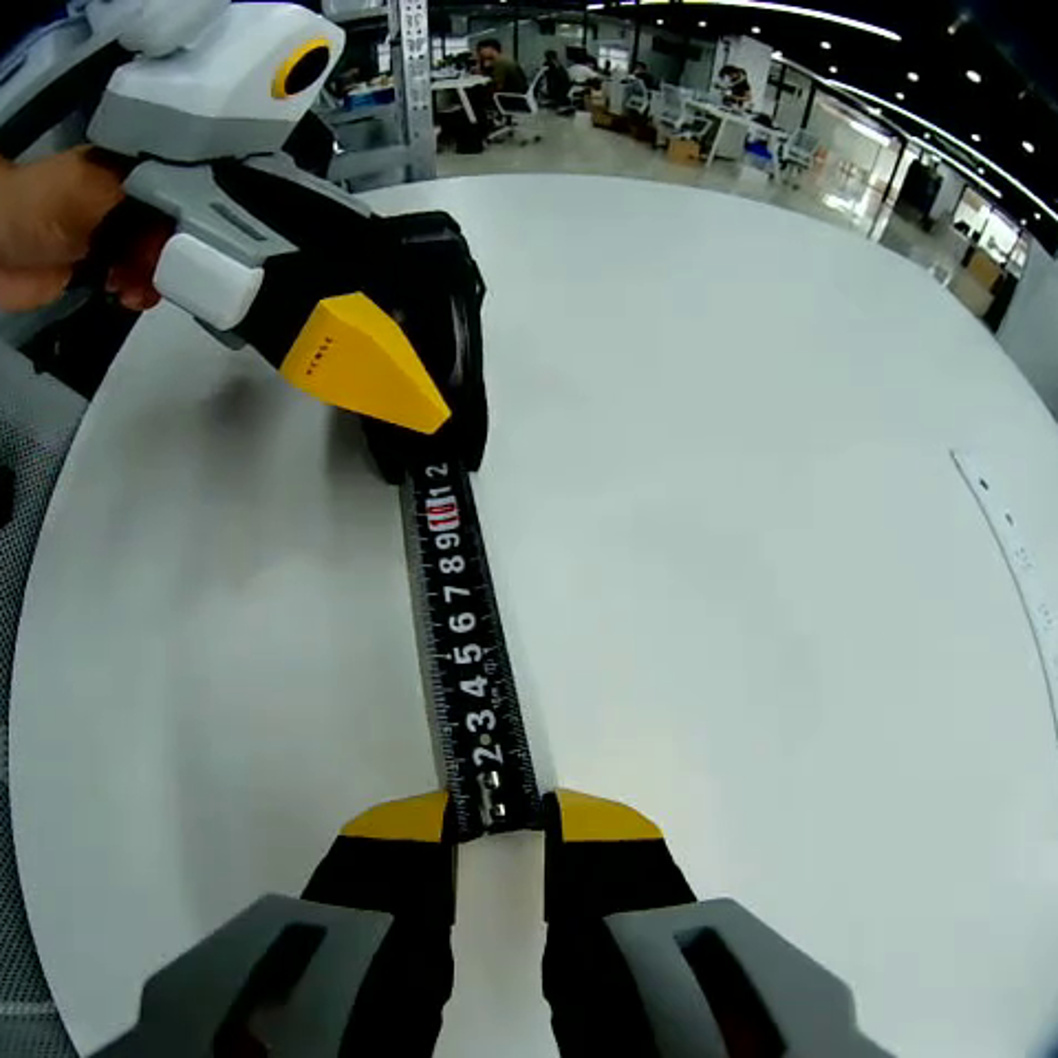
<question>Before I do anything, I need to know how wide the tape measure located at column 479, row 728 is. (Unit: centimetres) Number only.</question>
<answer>2.3</answer>
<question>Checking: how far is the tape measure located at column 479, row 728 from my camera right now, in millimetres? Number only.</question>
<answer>113</answer>
